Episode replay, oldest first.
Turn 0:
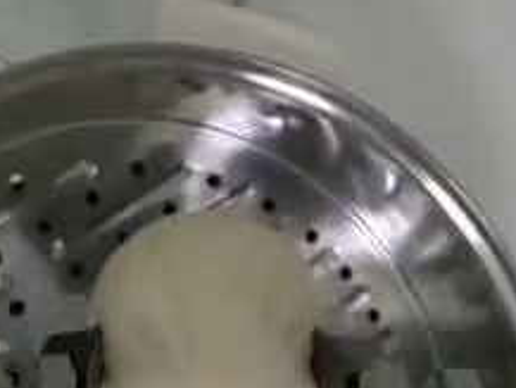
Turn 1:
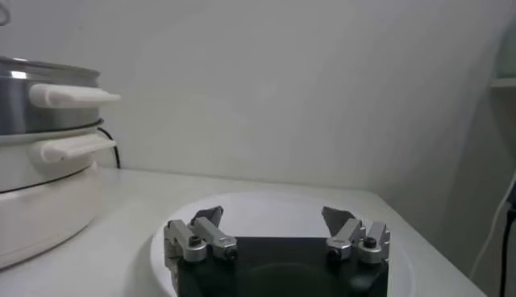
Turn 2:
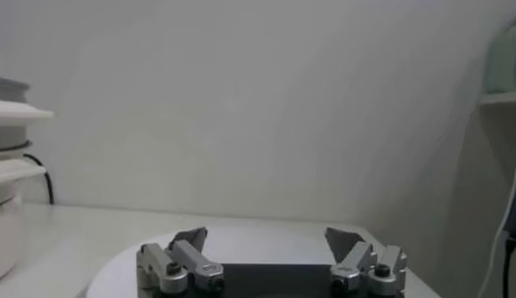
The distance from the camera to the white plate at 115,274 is 33.6 centimeters.
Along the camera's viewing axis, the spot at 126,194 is 62.7 centimeters out.
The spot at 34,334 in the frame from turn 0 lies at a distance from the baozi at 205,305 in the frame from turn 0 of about 11.6 centimeters.
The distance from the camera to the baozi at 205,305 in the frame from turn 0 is 23.0 centimeters.
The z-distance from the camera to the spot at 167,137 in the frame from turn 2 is 61.8 centimeters.
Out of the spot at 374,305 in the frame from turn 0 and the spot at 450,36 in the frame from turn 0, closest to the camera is the spot at 374,305 in the frame from turn 0.
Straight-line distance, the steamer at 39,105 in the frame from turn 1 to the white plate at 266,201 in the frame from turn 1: 33.9 centimeters.
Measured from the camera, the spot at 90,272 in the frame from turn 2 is 37.7 centimeters away.
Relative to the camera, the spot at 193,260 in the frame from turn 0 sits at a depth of 23.6 centimeters.
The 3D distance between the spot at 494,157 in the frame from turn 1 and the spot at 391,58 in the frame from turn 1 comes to 34.2 centimeters.
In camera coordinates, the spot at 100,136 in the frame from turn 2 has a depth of 61.3 centimeters.
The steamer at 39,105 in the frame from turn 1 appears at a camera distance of 27.6 centimeters.
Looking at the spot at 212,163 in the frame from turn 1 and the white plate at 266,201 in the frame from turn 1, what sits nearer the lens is the white plate at 266,201 in the frame from turn 1.
